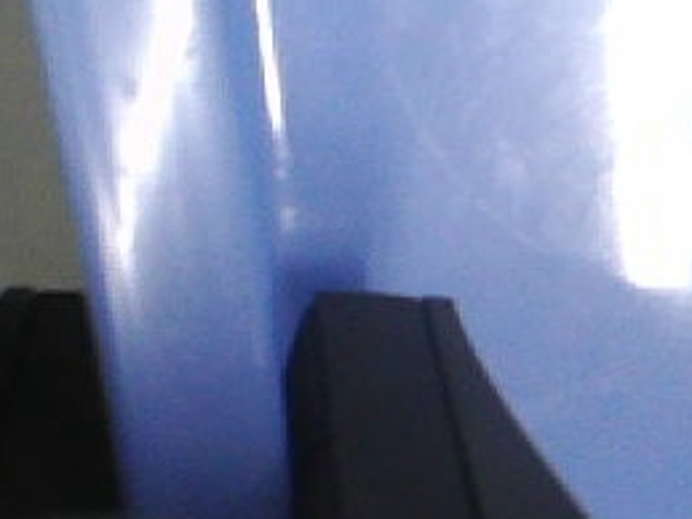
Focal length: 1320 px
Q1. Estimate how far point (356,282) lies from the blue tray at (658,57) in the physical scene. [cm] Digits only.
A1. 4.4

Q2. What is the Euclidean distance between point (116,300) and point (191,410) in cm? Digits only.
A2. 0.9

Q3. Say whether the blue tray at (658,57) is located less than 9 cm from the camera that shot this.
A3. No.

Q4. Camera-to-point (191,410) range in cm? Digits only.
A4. 9.4

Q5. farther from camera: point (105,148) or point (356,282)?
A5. point (356,282)

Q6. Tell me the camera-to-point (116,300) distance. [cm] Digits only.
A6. 9.4

